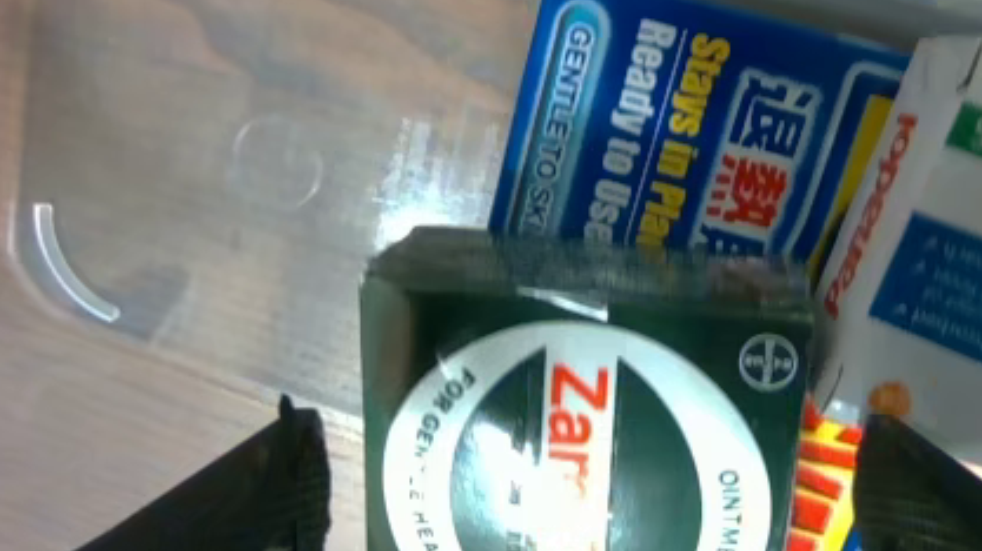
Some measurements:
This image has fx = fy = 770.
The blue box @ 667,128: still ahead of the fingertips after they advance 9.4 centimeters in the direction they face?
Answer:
Nope.
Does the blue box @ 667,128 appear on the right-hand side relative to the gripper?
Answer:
Yep.
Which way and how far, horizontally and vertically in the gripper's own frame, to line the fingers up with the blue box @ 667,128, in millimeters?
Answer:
Right: 12 millimeters and up: 32 millimeters.
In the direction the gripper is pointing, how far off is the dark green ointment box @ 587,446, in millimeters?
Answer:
7 millimeters.
